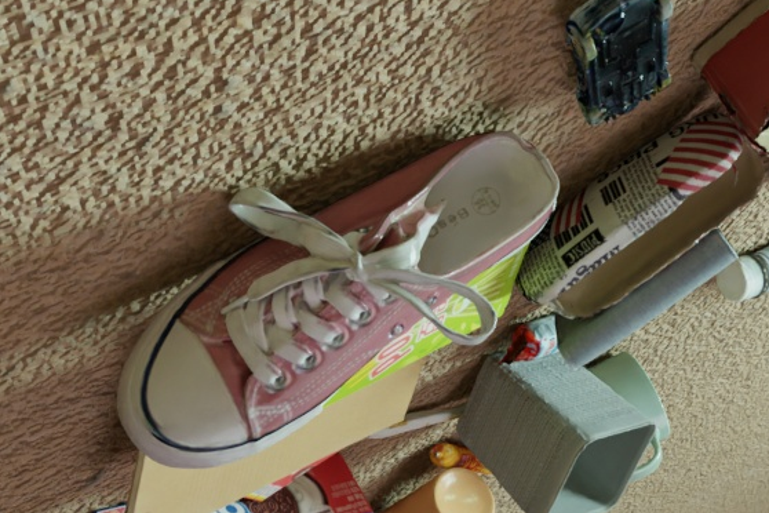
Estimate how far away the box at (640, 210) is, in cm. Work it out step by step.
Opposite edges: (526, 298), (747, 139)
True span ≈ 16.4 cm
Span in the image = √((747 − 526)² + (298 − 139)²) = 272 px
Focal length ≈ 1260 px
Depth = focal length × true span ÷ span in the image = 1260 × 16.4 ÷ 272 = 76.0 cm
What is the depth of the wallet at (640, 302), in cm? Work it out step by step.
Opposite edges: (558, 349), (733, 250)
True span ≈ 13.6 cm
Span in the image = √((733 − 558)² + (349 − 250)²) = 201 px
Depth = focal length × true span ÷ span in the image = 1260 × 13.6 ÷ 201 = 85.3 cm
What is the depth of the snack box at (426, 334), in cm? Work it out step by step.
Opposite edges: (328, 400), (526, 253)
True span ≈ 13.8 cm
Span in the image = √((526 − 328)² + (400 − 253)²) = 247 px
Depth = focal length × true span ÷ span in the image = 1260 × 13.8 ÷ 247 = 70.4 cm
